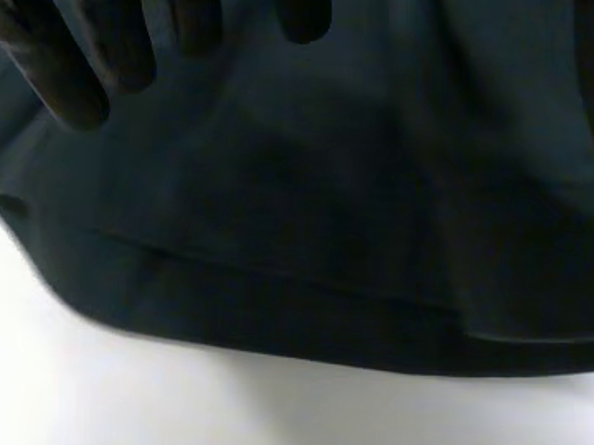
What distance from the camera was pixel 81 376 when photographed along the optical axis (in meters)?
0.246

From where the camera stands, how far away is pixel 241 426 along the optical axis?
223 mm

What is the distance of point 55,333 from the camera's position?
0.850 feet

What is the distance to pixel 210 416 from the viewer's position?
0.746 feet

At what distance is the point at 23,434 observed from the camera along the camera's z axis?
0.239 m

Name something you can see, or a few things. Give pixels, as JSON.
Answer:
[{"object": "cloth", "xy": [327, 220]}]

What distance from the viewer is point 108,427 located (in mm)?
234

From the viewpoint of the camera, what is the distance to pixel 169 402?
233 mm

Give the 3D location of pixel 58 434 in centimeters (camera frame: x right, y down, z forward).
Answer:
(-8.8, 7.8, 23.7)

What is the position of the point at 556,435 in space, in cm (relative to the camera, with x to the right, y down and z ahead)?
(8.4, 6.9, 20.3)

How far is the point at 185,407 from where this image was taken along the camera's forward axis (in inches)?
9.09
